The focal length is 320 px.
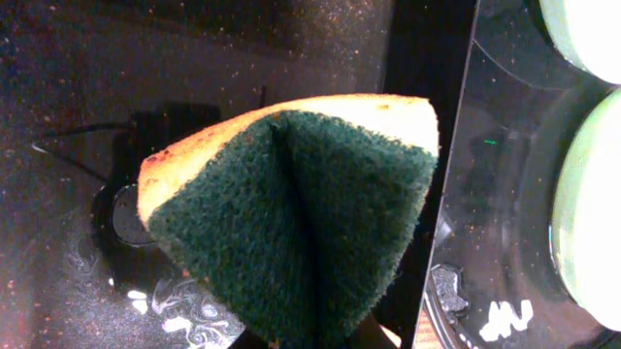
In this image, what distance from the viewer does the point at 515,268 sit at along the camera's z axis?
0.673 feet

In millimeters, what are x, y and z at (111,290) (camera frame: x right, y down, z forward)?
(-74, 42, 114)

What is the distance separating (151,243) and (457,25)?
0.14 m

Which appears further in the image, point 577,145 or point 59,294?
point 577,145

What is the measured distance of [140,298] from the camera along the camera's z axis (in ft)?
0.39

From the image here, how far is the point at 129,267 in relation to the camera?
0.12 metres

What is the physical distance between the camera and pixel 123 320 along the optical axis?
0.382ft

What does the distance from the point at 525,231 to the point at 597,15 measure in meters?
0.13

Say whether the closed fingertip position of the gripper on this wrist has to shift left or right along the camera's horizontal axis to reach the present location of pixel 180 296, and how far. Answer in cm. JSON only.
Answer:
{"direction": "left", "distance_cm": 5.1}

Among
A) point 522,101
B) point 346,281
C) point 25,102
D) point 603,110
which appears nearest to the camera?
point 346,281

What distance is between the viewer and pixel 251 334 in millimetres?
58

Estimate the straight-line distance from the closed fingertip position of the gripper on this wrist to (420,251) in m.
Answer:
0.05

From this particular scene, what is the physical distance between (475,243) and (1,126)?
0.22m

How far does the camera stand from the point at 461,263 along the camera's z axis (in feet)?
0.60

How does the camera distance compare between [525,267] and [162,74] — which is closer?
[162,74]

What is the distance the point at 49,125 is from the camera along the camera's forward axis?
0.10 m

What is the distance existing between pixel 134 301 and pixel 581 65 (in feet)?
0.84

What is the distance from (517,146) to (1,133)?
9.46 inches

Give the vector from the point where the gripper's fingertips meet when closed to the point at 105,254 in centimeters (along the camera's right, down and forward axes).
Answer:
(-7.3, -0.6, 1.6)

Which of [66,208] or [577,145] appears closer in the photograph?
[66,208]

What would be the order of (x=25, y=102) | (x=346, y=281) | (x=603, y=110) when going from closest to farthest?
(x=346, y=281) → (x=25, y=102) → (x=603, y=110)

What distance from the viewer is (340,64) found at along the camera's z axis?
13.8cm

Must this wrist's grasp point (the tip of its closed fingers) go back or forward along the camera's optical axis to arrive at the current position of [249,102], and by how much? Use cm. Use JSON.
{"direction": "forward", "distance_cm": 2.9}

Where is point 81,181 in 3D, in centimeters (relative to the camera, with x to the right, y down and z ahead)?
(-7.8, 0.2, 10.6)

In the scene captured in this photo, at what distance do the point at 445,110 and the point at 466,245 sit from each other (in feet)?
0.33

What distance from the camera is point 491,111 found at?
0.583 ft

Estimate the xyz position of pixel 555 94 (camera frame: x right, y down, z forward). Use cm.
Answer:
(15.4, -5.2, 19.8)
